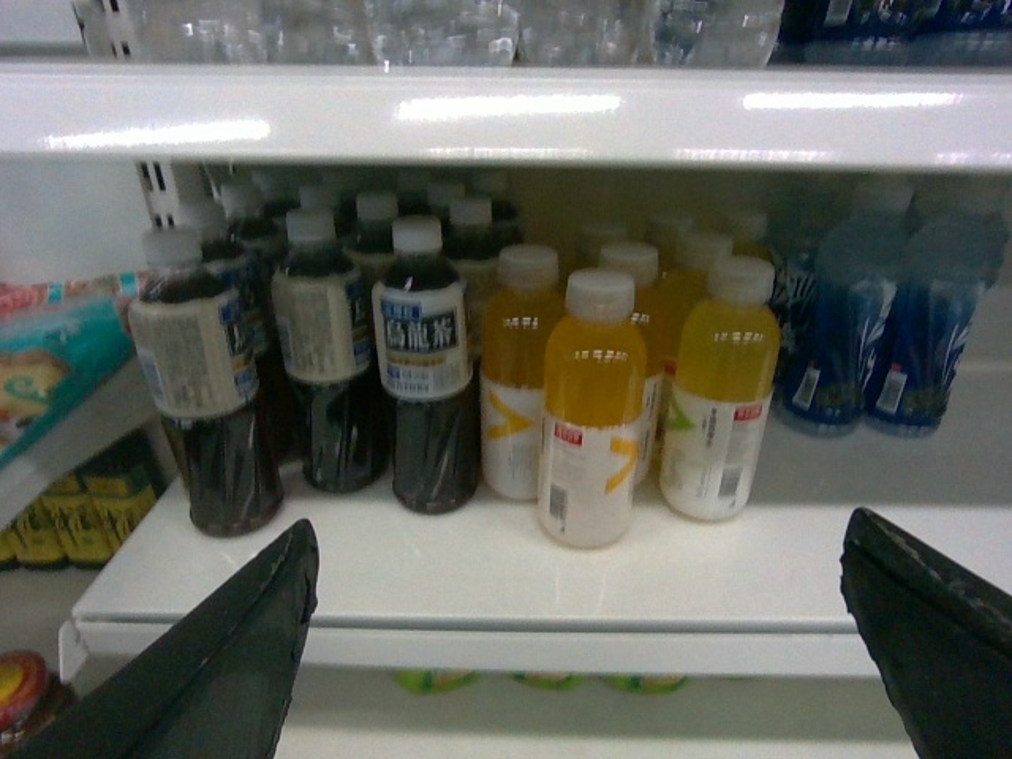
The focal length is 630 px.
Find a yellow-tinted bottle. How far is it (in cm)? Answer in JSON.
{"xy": [595, 356], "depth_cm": 37.9}
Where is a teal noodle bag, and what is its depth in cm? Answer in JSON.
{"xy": [60, 351], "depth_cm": 48.6}
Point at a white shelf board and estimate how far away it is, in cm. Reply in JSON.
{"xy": [549, 117], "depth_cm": 24.1}
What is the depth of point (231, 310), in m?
0.389
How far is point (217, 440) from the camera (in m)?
0.411
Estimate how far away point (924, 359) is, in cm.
54.8
